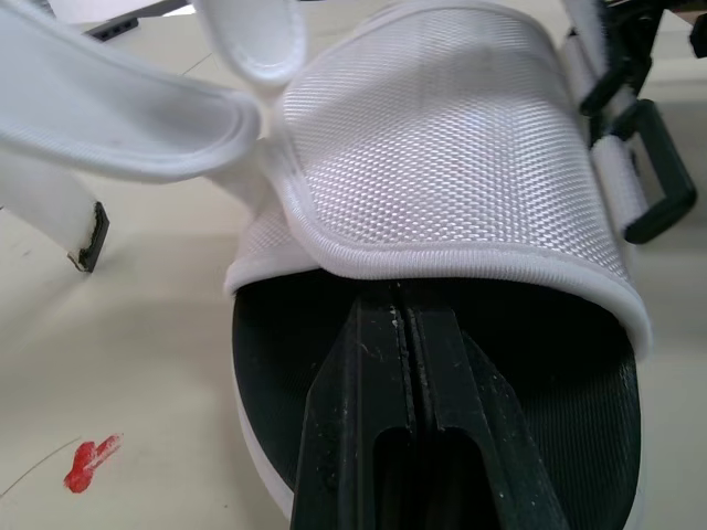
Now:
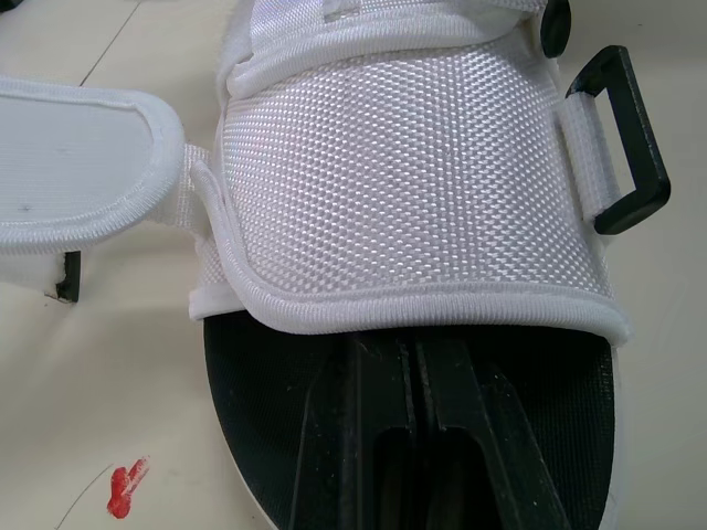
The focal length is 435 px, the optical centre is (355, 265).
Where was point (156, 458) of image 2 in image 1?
[133, 436]
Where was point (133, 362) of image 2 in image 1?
[134, 338]
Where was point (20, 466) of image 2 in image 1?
out of view
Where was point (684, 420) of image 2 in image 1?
out of view
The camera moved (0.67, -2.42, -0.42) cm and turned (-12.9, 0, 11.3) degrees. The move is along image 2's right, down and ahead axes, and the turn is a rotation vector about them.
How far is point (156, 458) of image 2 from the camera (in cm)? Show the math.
In image 1: (133, 436)
Lens distortion: small
With the camera's turn undone = (133, 436) rotated by (12.9, 0, -11.3) degrees = (174, 368)
Shift in y = 368 − 458 = -90 px
Pixels from centre = 368 − 265 = 103 px
Depth = (focal length × move down − pixels from centre × move ahead) ÷ shift = (435 × (-2.42) − 103 × (-0.42)) ÷ (-90) = (-1052.7 − (-43.26)) ÷ (-90) = -1009.44 ÷ (-90) = 11.2 cm
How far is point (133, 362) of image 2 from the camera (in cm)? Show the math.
In image 1: (134, 338)
Lens distortion: small
With the camera's turn undone = (134, 338) rotated by (12.9, 0, -11.3) degrees = (148, 281)
Shift in y = 281 − 362 = -81 px
Pixels from centre = 281 − 265 = 16 px
Depth = (focal length × move down − pixels from centre × move ahead) ÷ shift = (435 × (-2.42) − 16 × (-0.42)) ÷ (-81) = (-1052.7 − (-6.72)) ÷ (-81) = -1045.98 ÷ (-81) = 12.9 cm
